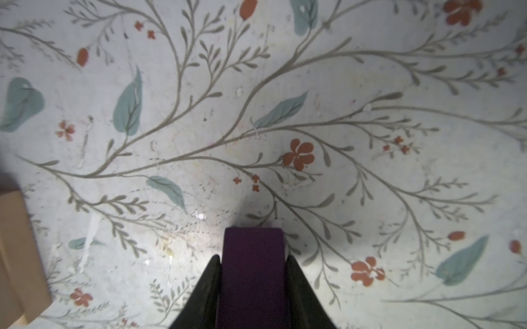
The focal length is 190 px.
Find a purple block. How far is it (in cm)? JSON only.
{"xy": [252, 284], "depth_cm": 8.0}
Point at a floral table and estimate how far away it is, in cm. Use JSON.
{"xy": [285, 114], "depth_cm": 9.2}
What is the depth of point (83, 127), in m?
0.099
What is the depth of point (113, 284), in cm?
11.8
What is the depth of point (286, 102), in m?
0.091
